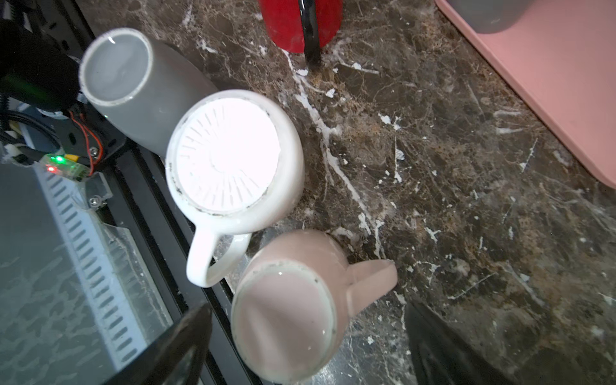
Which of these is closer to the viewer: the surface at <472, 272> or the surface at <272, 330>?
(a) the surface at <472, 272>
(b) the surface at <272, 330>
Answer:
(b)
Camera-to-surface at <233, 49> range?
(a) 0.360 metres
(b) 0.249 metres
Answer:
(b)
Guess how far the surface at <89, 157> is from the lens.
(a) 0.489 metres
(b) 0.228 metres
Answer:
(b)
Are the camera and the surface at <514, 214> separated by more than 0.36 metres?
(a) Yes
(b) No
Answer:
(b)
